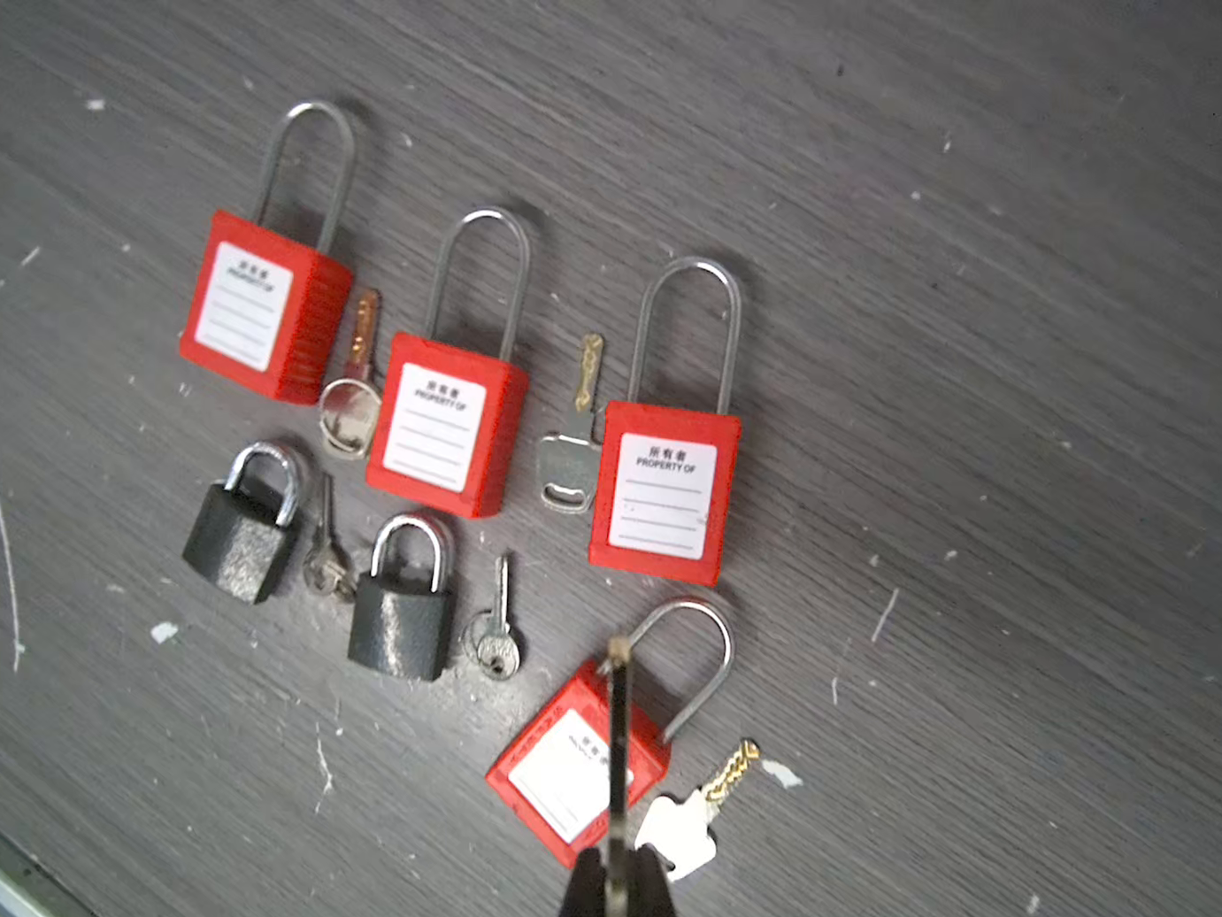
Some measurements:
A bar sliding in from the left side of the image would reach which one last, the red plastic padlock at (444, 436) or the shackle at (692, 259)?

The shackle.

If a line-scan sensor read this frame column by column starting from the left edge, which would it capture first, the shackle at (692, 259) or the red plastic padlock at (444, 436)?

The red plastic padlock.

